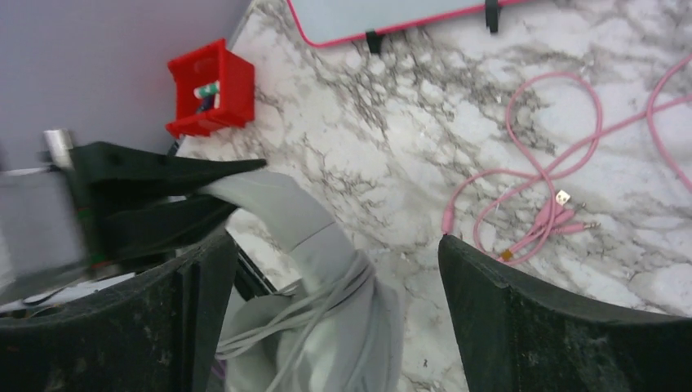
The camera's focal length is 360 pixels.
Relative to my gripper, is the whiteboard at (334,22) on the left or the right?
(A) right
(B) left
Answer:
(B) left
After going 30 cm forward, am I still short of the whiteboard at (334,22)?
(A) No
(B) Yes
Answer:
(B) Yes
